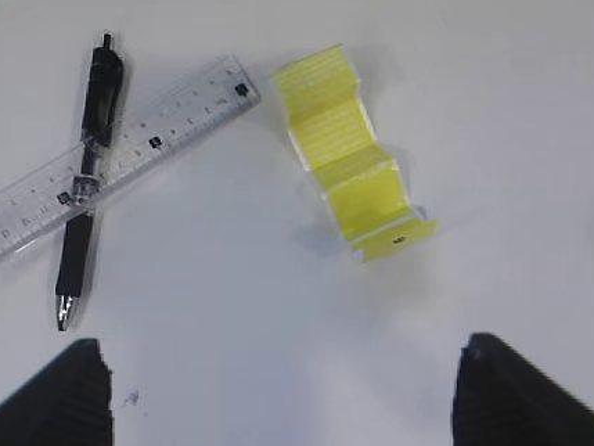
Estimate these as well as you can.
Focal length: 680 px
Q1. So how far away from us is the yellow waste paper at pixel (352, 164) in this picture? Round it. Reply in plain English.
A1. In this image, the depth of the yellow waste paper at pixel (352, 164) is roughly 32 centimeters.

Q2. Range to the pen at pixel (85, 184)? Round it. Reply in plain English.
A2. In this image, the depth of the pen at pixel (85, 184) is roughly 32 centimeters.

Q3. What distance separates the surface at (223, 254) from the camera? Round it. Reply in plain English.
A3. The distance from the camera to the surface at (223, 254) comes out to 32 centimeters.

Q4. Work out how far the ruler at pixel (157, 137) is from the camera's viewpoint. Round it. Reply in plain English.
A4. From the viewpoint of this photo, the ruler at pixel (157, 137) is 33 centimeters away.

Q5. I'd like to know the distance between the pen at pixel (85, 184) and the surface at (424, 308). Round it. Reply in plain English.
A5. Between the pen at pixel (85, 184) and the surface at (424, 308), the distance is 17 centimeters.

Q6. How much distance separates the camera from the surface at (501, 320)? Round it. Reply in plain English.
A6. Measured from the camera, the surface at (501, 320) is 31 centimeters away.

